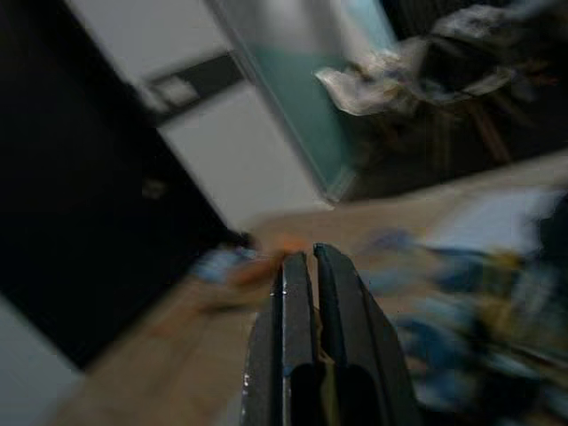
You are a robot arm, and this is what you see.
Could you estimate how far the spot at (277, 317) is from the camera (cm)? ~8.3 centimeters
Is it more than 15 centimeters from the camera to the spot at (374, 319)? No
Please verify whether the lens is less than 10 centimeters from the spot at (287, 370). Yes
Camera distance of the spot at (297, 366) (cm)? ~6.8 centimeters
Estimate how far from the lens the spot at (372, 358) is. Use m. ~0.070 meters
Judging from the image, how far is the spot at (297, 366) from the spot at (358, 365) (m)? ~0.012 meters
